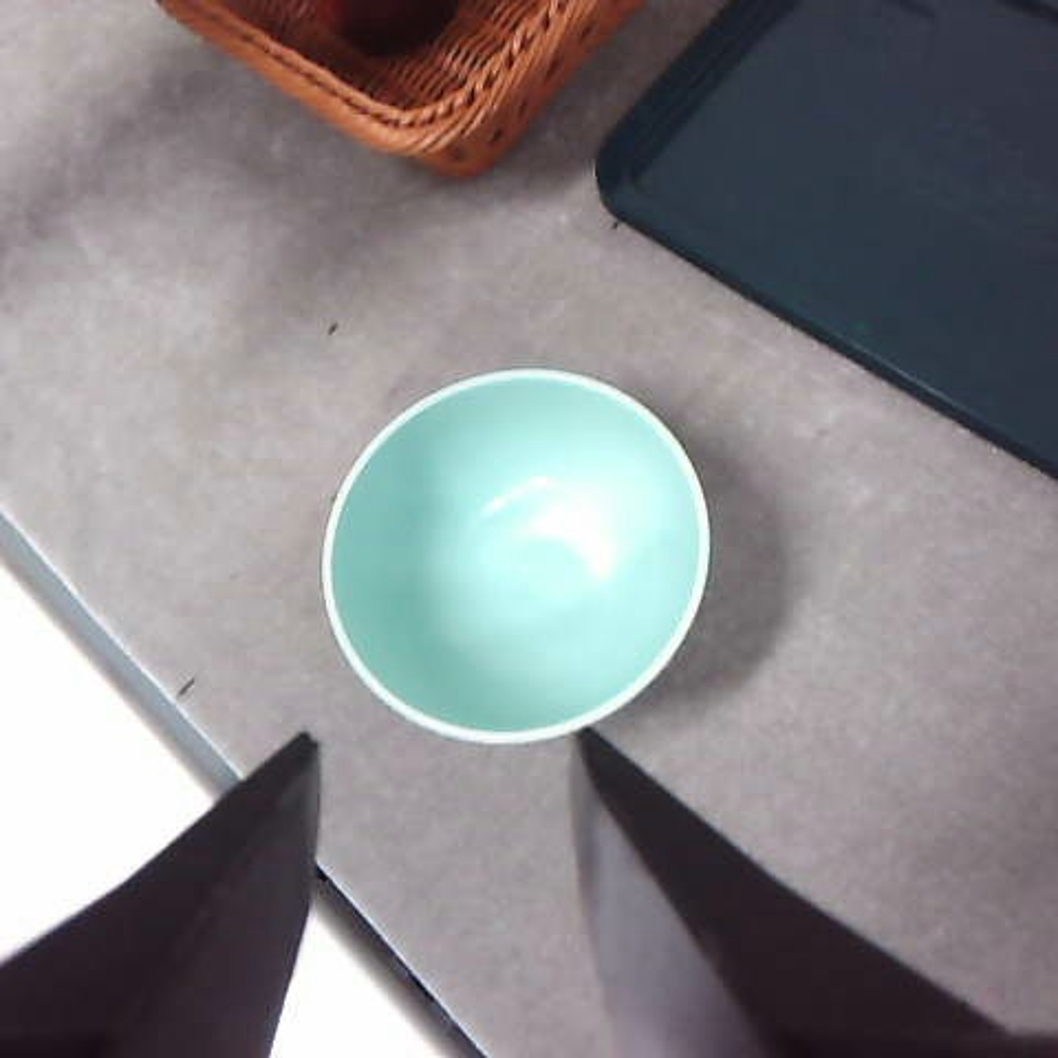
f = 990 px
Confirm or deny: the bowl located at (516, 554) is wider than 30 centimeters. no
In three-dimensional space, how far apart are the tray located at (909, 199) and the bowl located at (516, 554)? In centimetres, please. 19.0
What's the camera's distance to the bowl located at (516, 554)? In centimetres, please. 35.7
